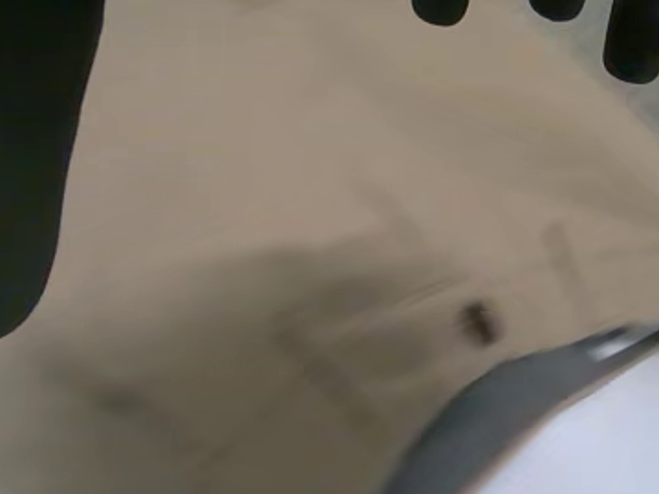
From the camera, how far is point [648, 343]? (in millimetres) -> 372mm
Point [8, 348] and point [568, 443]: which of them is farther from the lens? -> point [568, 443]
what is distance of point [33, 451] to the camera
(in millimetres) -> 185mm
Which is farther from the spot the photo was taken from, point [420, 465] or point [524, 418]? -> point [524, 418]
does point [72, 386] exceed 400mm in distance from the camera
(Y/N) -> N
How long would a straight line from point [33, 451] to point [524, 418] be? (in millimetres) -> 177mm
